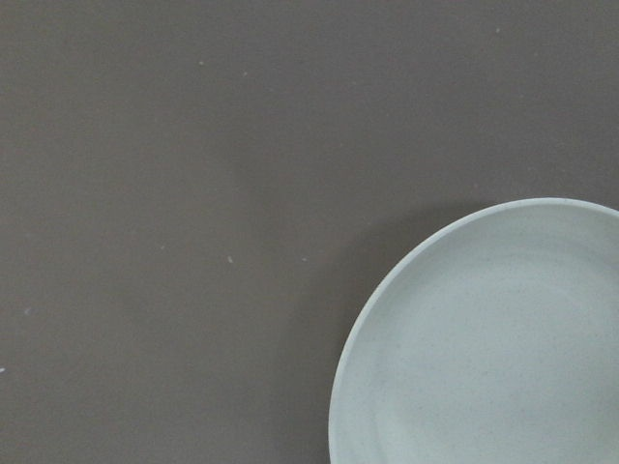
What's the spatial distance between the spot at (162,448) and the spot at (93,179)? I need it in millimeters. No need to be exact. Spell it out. one hundred thirty-one millimetres
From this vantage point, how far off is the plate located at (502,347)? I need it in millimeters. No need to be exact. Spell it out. two hundred twenty-five millimetres
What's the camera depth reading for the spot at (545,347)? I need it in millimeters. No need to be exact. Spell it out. two hundred twenty-eight millimetres
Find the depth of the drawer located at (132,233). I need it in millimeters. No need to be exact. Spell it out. no drawer in this image
